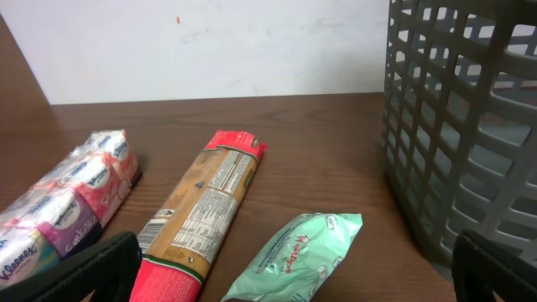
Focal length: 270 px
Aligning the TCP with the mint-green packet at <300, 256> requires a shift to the right.
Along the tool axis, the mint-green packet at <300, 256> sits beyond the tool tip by 3.6 inches.
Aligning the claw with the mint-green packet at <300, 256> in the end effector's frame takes 1.0 inches right and 4.1 inches down.
